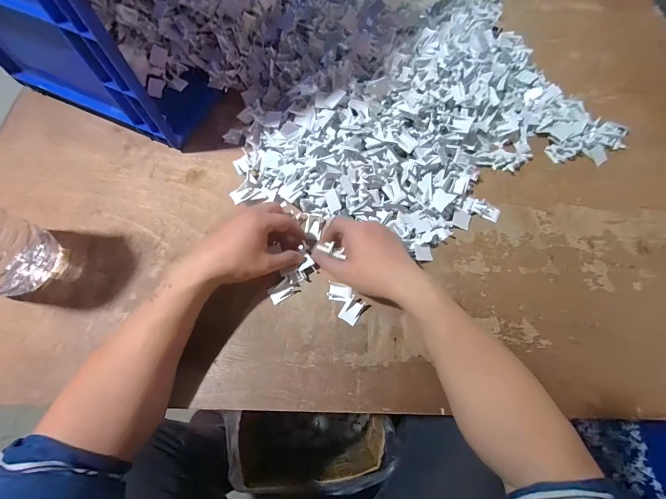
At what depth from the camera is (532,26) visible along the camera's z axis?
62.5 cm

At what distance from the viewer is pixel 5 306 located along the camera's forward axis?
0.404m

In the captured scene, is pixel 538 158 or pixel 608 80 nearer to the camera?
pixel 538 158

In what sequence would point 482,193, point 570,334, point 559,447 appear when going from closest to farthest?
1. point 559,447
2. point 570,334
3. point 482,193

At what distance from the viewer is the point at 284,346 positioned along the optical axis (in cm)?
39.0

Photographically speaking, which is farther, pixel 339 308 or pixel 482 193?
pixel 482 193

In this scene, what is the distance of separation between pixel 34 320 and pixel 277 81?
486 mm

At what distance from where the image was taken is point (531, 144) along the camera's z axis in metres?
0.510

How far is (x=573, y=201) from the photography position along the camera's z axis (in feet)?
1.553

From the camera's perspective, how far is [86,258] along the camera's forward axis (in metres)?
0.437

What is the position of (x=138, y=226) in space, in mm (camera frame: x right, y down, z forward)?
(-280, -33, 449)

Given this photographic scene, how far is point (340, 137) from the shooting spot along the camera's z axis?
438mm

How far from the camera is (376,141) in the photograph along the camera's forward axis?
1.423 feet

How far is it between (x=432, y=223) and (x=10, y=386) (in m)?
0.563

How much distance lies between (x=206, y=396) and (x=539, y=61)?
805 mm

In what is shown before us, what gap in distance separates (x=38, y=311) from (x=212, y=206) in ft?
0.835

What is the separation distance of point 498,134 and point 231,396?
0.540 meters

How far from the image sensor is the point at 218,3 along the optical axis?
1.660 feet

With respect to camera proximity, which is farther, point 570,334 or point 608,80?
point 608,80

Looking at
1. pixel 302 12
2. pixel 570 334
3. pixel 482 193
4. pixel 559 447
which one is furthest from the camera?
pixel 302 12

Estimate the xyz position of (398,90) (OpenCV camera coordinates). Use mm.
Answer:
(95, -230, 451)

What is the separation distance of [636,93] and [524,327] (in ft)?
1.653

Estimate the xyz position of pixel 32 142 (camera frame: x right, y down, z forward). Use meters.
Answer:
(-0.503, -0.179, 0.520)
